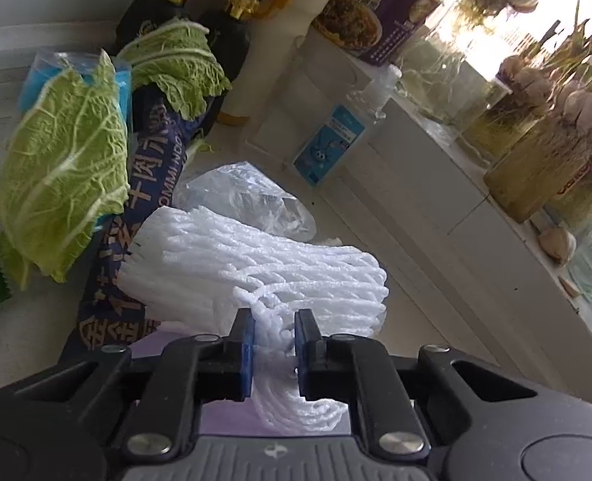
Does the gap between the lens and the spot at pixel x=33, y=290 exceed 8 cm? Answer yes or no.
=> yes
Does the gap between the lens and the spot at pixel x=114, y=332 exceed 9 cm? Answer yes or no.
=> yes
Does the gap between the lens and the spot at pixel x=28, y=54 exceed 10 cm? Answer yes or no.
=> yes
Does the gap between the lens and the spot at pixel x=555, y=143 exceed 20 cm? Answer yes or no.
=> yes
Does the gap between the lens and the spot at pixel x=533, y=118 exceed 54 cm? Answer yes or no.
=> no
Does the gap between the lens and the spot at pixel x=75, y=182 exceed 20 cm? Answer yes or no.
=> no
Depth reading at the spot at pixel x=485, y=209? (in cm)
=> 32 cm
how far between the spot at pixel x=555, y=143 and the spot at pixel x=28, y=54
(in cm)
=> 40 cm
